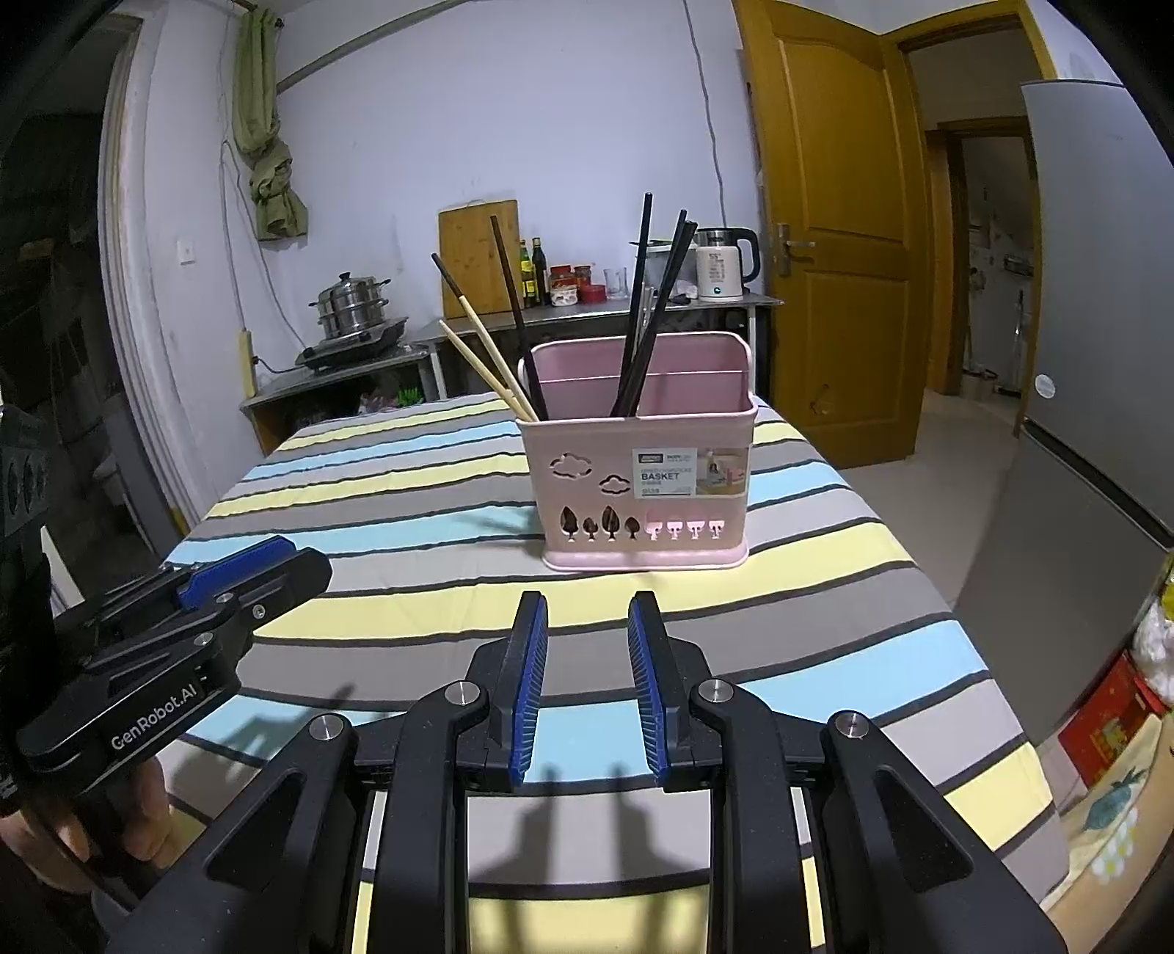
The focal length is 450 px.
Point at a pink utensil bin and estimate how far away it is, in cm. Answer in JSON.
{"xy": [646, 492], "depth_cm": 28.0}
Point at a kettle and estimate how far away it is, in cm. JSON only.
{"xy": [719, 260], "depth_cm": 119.1}
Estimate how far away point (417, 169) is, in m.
1.337
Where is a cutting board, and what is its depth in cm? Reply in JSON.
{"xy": [467, 233], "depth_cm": 146.1}
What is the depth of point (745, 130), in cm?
131.1
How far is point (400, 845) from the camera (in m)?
0.044
